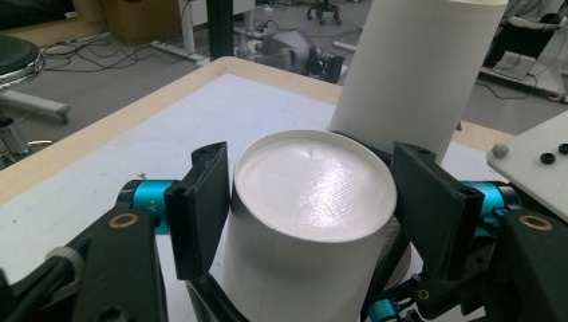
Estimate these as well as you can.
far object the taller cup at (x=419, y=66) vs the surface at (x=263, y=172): the taller cup at (x=419, y=66)
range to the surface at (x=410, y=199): 9 cm
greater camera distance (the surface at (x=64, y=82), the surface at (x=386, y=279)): the surface at (x=64, y=82)
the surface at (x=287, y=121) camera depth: 40 cm
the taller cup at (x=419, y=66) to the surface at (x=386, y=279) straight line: 11 cm
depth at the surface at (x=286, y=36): 188 cm
